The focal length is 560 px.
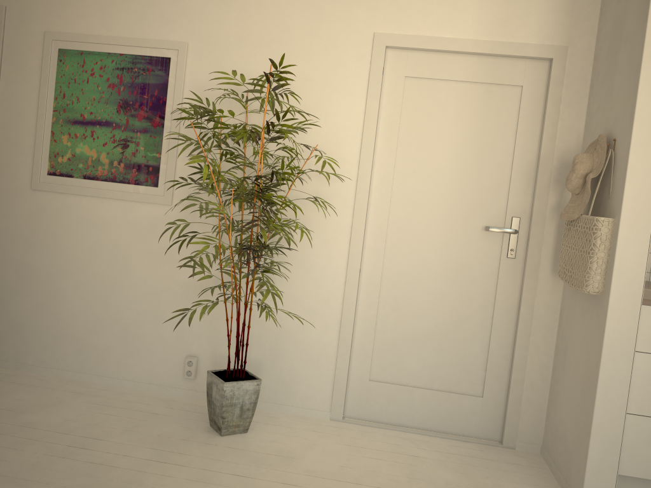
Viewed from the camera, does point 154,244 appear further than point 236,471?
Yes

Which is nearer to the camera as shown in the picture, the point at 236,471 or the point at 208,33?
the point at 236,471

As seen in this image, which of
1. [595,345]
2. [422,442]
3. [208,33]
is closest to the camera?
[595,345]

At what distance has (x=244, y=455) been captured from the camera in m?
2.45

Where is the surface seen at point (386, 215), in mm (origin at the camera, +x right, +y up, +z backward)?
(320, 129, -2943)

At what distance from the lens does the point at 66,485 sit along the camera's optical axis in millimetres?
2039

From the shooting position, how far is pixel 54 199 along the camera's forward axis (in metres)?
3.15

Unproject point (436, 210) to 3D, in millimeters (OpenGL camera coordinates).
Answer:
(574, 155, -2917)

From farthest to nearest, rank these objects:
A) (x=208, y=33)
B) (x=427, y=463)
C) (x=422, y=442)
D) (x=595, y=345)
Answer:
(x=208, y=33), (x=422, y=442), (x=427, y=463), (x=595, y=345)

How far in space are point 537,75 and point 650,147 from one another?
825 mm

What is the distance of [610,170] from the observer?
2356 millimetres

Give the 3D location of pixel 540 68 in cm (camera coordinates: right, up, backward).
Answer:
(107, 86, -282)

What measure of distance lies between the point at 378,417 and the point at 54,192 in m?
2.17

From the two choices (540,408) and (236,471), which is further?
(540,408)

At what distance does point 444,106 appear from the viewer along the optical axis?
9.50 ft

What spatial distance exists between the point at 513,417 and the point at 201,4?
8.84 feet

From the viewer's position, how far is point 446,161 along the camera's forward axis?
2.90m

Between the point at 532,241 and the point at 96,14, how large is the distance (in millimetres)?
2610

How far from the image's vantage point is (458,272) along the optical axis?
2914mm

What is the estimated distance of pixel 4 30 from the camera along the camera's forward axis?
3.16 m

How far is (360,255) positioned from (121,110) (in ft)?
5.00

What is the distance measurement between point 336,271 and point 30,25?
2176 millimetres

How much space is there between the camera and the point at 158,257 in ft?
10.1
